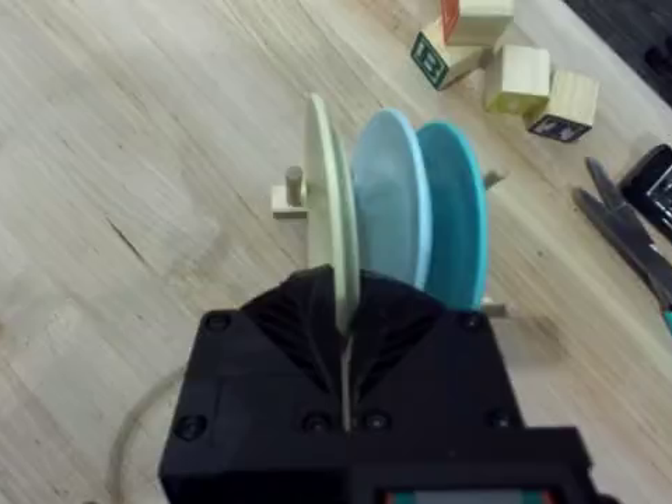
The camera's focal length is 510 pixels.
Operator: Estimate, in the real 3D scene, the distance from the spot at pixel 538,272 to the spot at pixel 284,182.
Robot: Around 16.5 cm
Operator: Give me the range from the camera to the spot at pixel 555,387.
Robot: Around 30.6 cm
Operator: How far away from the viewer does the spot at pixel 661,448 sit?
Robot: Around 30.6 cm
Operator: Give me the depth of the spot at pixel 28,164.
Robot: Around 29.9 cm
